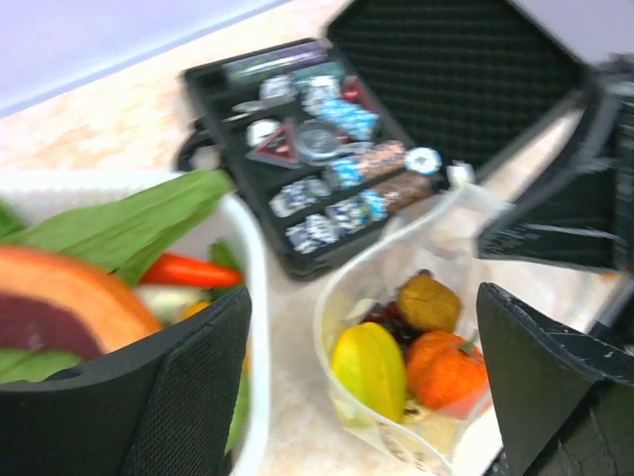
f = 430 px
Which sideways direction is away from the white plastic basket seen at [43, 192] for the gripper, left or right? Right
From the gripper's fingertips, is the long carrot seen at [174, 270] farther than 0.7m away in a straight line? No
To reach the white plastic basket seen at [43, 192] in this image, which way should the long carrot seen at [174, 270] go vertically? Up
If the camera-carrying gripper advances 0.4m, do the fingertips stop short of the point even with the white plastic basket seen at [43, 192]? No
